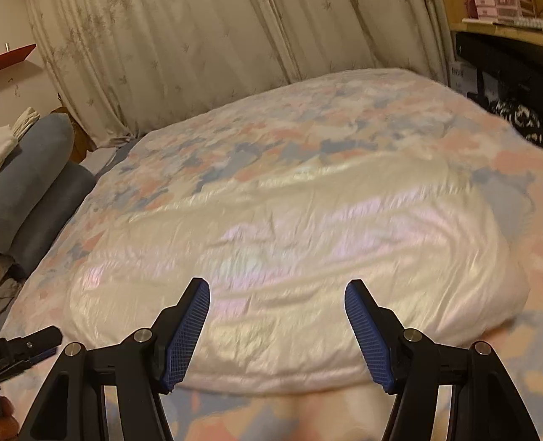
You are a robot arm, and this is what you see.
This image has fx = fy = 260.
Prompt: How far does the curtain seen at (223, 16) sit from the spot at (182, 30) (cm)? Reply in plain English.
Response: Somewhere around 27 cm.

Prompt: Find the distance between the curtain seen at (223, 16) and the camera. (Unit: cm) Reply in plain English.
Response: The depth is 113 cm.

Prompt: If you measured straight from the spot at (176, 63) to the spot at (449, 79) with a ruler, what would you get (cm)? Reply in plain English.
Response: About 174 cm.

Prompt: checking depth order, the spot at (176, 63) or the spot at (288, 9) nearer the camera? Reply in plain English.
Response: The spot at (288, 9).

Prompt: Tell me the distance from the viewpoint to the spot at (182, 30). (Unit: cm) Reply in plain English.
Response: Looks like 119 cm.

